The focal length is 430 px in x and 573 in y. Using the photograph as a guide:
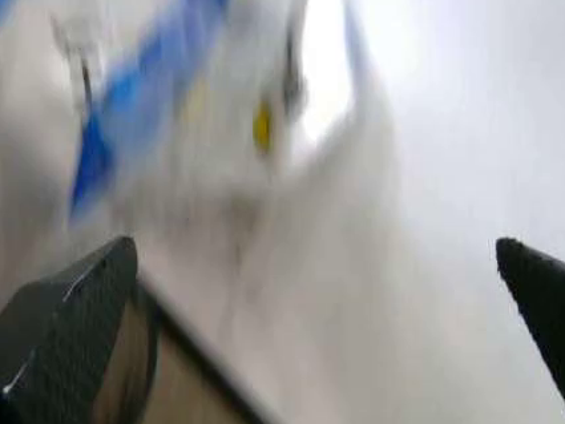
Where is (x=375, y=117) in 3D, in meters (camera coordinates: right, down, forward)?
(0.100, -0.076, 0.475)

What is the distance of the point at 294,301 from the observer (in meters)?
0.594

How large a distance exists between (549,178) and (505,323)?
0.427 ft

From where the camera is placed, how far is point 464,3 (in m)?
0.410

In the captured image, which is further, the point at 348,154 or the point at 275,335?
the point at 275,335

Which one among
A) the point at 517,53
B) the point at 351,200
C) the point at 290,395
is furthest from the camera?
the point at 290,395

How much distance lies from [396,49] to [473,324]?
0.812 feet

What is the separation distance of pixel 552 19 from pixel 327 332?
363mm

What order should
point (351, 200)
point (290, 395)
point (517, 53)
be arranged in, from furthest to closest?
point (290, 395) → point (351, 200) → point (517, 53)

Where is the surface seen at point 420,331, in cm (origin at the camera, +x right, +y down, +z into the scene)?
(16.8, 10.9, 52.5)

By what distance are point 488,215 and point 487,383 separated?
0.161 metres

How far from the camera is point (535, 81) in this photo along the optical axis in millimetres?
403

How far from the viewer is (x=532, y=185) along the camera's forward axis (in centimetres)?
42.8

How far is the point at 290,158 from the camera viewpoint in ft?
1.409

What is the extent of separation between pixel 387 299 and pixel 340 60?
0.762 feet

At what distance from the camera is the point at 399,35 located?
44.2 centimetres

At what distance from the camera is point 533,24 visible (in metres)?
0.392

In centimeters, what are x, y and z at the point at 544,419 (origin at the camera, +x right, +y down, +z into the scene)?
(29.9, 17.8, 49.0)

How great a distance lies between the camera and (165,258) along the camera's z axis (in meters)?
0.678

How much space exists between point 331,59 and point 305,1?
4.9 centimetres

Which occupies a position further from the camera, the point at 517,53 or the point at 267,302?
the point at 267,302

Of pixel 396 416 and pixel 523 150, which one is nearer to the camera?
pixel 523 150

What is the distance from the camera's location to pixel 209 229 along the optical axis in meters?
0.610
